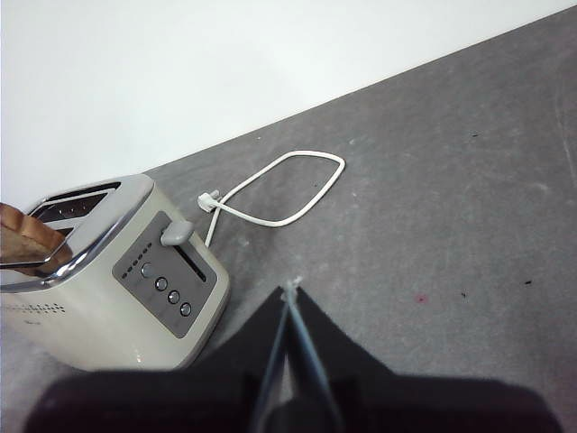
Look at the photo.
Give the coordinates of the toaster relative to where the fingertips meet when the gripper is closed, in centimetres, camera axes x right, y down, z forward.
(-18.3, 7.4, 23.3)
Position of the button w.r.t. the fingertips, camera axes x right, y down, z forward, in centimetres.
(-12.9, 4.0, 26.0)
